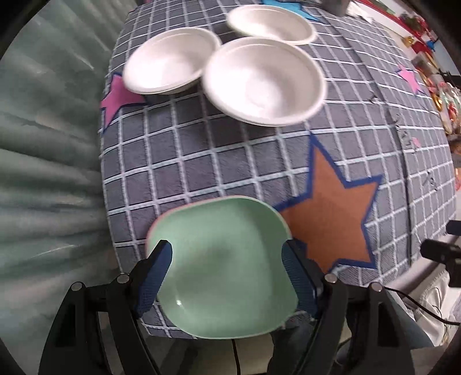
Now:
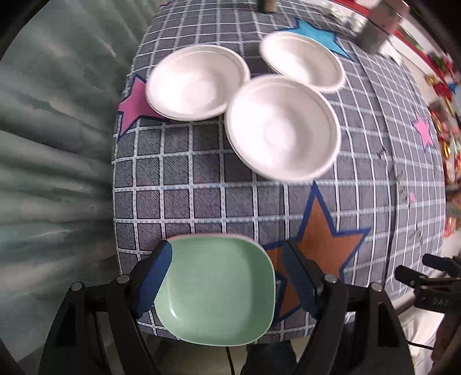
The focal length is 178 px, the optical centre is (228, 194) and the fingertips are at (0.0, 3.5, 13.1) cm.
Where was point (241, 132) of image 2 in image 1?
[222, 91]
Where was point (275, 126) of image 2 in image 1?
[257, 85]
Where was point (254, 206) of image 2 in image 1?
[252, 167]
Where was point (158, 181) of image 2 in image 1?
[146, 162]
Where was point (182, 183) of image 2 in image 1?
[171, 157]
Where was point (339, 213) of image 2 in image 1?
[345, 161]
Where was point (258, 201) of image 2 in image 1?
[255, 160]
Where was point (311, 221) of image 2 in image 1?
[317, 173]
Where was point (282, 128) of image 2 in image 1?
[264, 85]
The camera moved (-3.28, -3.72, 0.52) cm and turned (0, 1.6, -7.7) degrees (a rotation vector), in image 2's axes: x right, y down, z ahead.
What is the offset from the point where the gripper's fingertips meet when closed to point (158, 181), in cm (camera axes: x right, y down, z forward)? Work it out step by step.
In image 1: (146, 162)
Lens distortion: too large to triangulate
Depth by eye: about 27.4 cm
Right of the camera: about -11.5 cm
Down from the camera: about -2.0 cm
From the fingertips = (right, down, depth) - fingertips = (-11.5, -2.0, 27.4) - (0.0, 3.5, 13.1) = (-11.5, -5.5, 14.3) cm
Between the fingers? no
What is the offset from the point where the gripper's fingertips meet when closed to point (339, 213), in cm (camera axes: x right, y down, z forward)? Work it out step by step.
In image 1: (345, 161)
Lens distortion: too large to triangulate
Depth by eye: about 25.5 cm
Right of the camera: about 18.6 cm
Down from the camera: about 3.1 cm
From the fingertips = (right, down, depth) - fingertips = (18.6, 3.1, 25.5) - (0.0, 3.5, 13.1) = (18.6, -0.4, 12.4) cm
Between the fingers? no
